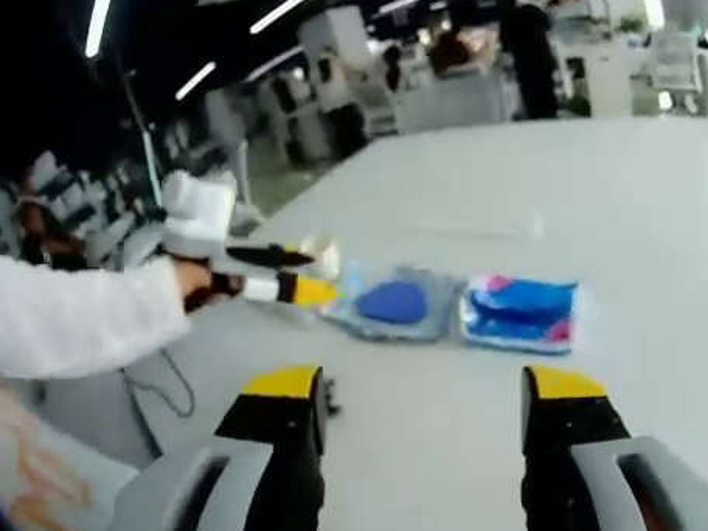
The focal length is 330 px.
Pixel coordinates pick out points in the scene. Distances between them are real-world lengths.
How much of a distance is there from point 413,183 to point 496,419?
61.4 cm

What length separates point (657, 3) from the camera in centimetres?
196.4

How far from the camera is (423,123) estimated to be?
115.4 cm

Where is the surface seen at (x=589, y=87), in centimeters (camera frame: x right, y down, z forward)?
(203.7, -154.6, 203.4)

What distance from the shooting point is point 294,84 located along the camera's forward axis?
12.598ft

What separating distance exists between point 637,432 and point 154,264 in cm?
46.4

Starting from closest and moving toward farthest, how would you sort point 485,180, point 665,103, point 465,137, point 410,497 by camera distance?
point 410,497 < point 485,180 < point 465,137 < point 665,103

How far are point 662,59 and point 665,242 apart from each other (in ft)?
9.550

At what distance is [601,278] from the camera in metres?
0.328

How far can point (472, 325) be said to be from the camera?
14.26 inches

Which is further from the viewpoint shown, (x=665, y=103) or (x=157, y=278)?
(x=665, y=103)

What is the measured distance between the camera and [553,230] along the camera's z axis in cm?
43.8

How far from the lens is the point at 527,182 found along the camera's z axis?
57.7 centimetres

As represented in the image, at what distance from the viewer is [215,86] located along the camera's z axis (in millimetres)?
4006

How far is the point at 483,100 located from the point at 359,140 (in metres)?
2.546

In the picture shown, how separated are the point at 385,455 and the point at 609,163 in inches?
26.23

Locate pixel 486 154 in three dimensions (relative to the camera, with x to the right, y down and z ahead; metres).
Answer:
(0.335, -0.282, 0.756)

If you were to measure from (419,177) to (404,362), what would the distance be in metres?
0.539

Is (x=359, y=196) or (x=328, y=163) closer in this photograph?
(x=359, y=196)

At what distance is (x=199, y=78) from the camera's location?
12.576 feet

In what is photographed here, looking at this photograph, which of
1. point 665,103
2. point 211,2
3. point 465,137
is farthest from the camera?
point 211,2

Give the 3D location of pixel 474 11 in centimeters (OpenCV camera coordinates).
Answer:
(109.2, -250.4, 237.5)
